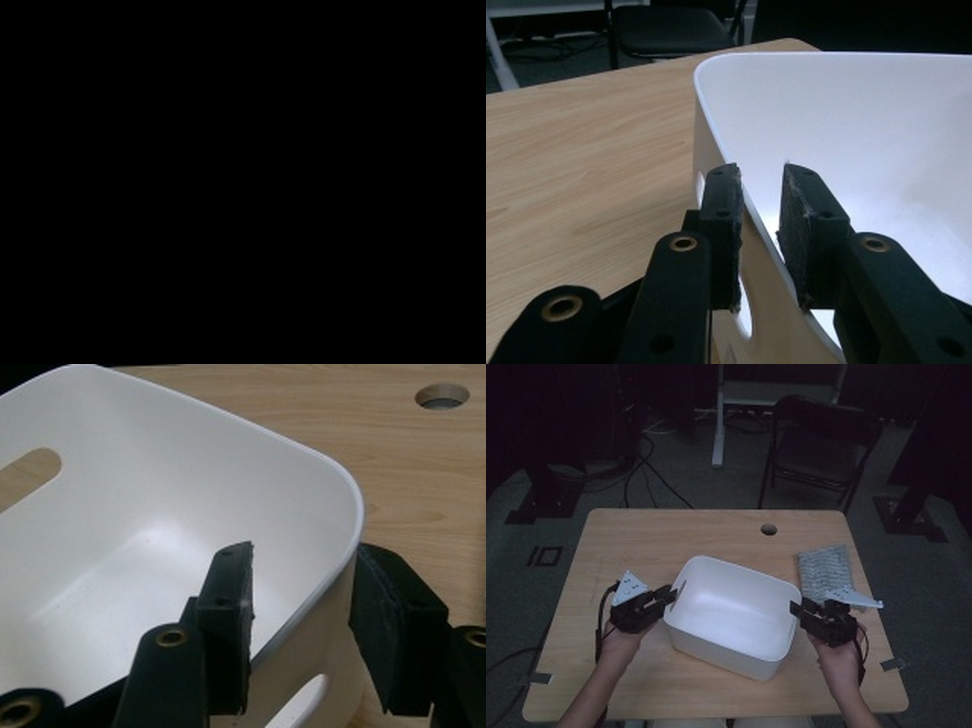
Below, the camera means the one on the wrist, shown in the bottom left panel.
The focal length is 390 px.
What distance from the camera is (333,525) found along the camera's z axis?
0.176 metres

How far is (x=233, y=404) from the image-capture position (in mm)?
482

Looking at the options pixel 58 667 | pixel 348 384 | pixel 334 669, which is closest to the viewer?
pixel 334 669

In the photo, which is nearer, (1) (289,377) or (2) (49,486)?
(2) (49,486)

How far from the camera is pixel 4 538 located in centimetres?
28.1

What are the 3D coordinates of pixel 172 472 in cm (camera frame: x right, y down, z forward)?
(-4.8, -5.0, 27.3)

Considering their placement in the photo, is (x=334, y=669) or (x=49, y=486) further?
(x=49, y=486)

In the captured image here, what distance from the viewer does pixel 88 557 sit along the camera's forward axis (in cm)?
30.8

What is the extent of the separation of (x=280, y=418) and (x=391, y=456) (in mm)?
141

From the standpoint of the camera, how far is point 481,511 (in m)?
0.276

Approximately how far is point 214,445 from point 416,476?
7.37 inches

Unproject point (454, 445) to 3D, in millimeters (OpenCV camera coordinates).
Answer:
(183, -87, 329)

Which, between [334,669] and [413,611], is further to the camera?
[334,669]

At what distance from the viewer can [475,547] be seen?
25.8 centimetres

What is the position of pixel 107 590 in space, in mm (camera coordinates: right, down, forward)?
(-100, 33, 291)

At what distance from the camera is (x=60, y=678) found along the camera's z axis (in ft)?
0.828

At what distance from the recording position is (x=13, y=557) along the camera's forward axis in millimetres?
286

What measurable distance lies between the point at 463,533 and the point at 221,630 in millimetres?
254

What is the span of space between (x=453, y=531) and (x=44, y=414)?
0.294 meters

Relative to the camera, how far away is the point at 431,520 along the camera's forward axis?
284 millimetres

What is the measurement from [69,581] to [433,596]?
286 mm

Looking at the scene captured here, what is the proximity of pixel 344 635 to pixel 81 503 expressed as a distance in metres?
0.238

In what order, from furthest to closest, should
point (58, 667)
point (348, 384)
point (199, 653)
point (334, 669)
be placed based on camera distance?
point (348, 384) > point (58, 667) > point (334, 669) > point (199, 653)
